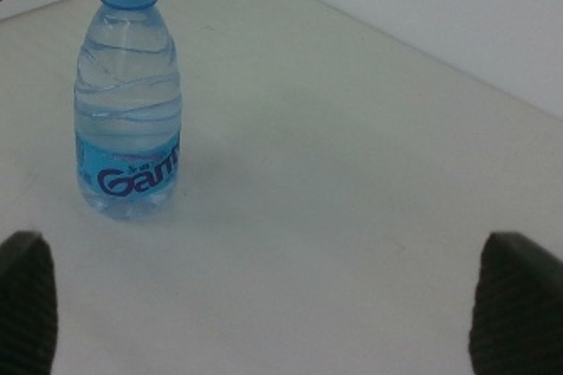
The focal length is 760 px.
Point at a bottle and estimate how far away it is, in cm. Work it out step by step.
Pixel: (126, 93)
Edges: (74, 89), (178, 89)
Size in the image = 178 − 74 = 104 px
Real size ≈ 6.0 cm
Distance = focal length × real size / size in the image = 760 × 6.0 / 104 = 43.8 cm
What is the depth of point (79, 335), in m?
0.421
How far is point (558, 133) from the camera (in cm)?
60.1
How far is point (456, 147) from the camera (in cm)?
57.8
